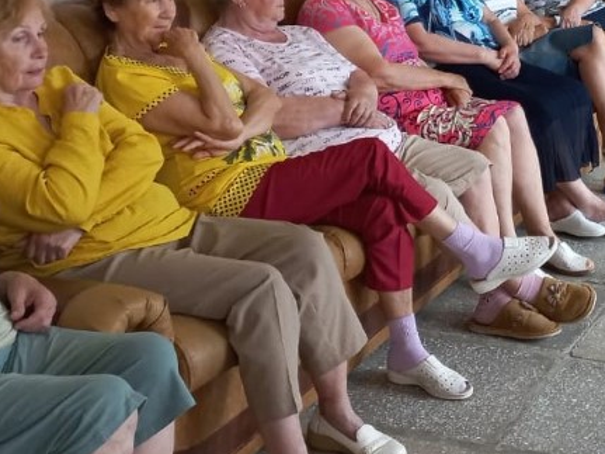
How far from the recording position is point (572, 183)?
4.32 m

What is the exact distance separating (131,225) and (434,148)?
112 cm

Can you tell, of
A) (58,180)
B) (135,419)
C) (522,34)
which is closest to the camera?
(135,419)

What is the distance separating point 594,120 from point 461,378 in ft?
5.71

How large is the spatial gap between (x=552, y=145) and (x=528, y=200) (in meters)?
0.30

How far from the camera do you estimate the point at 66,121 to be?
2644 millimetres

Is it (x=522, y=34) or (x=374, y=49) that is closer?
(x=374, y=49)

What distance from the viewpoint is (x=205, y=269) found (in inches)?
106

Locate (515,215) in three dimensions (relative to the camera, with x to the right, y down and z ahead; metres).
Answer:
(0.67, -0.03, 4.15)

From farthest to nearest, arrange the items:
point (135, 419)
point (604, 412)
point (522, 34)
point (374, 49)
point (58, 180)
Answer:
1. point (522, 34)
2. point (374, 49)
3. point (604, 412)
4. point (58, 180)
5. point (135, 419)

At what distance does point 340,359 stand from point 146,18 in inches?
35.4

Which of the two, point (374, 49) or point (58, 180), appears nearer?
point (58, 180)

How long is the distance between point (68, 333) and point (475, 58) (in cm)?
225

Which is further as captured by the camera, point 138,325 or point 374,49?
point 374,49

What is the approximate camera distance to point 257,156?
10.5ft

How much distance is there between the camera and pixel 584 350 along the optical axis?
3489 millimetres

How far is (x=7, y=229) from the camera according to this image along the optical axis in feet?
8.71

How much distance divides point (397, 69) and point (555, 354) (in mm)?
946

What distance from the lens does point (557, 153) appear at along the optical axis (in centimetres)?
420

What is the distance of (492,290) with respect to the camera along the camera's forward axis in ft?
11.6

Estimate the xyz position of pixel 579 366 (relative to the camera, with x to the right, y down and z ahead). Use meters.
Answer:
(0.71, 0.36, 3.40)

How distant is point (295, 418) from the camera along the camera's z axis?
2641mm

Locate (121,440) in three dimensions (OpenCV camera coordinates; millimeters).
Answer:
(-272, 323, 2096)
